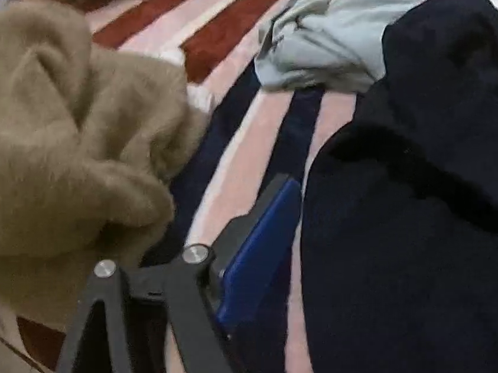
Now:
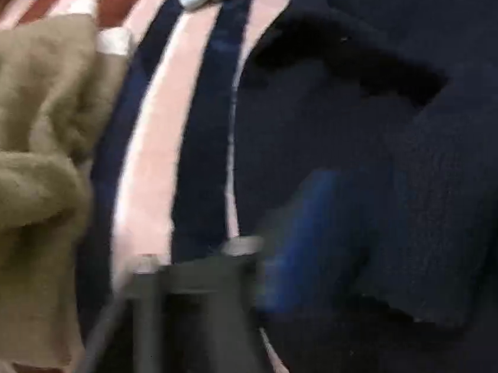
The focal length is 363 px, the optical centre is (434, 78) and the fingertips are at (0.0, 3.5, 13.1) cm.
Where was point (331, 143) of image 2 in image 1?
[384, 229]
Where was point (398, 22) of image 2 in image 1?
[451, 145]
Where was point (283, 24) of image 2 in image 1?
[354, 128]
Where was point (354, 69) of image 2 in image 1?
[408, 175]
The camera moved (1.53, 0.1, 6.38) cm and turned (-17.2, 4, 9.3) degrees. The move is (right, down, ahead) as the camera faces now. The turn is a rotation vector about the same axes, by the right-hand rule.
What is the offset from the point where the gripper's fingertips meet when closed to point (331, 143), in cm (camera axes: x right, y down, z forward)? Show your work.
In image 1: (384, 229)
Lens distortion: significant, but it mostly cancels in the depth
With the camera's turn undone = (384, 229) rotated by (17.2, -4, -9.3) degrees = (378, 121)
Disparity in x = 378 - 331 = 47 px
Pixels from centre = 378 - 434 = -56 px
Depth = (focal length * move right - pixels from centre * move ahead) / disparity = (363 * 1.53 - (-56) * 6.38) / 47 = (555.39 - (-357.28)) / 47 = 912.67 / 47 = 19.4 cm
Right of the camera: about -5.7 cm
Down from the camera: about 3.6 cm
Offset = (right, down, depth) - fingertips = (-5.7, 3.6, 19.4) - (0.0, 3.5, 13.1) = (-5.7, 0.1, 6.3) cm
Would closing now pinch that exact spot? no
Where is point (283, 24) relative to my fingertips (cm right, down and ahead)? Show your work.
In image 1: (354, 128)
Lens distortion: too large to triangulate
Depth by eye: about 21.9 cm
Right of the camera: about -9.8 cm
Down from the camera: about -3.5 cm
Offset = (right, down, depth) - fingertips = (-9.8, -3.5, 21.9) - (0.0, 3.5, 13.1) = (-9.8, -7.0, 8.8) cm
Would closing now pinch that exact spot? no
